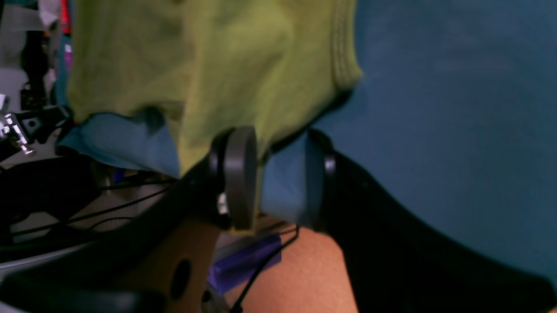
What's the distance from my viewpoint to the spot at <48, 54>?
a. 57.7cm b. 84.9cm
a.
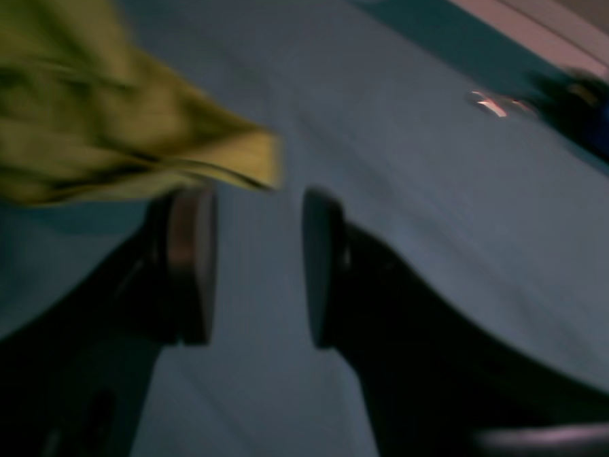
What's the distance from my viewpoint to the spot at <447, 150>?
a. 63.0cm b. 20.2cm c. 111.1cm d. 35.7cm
d.
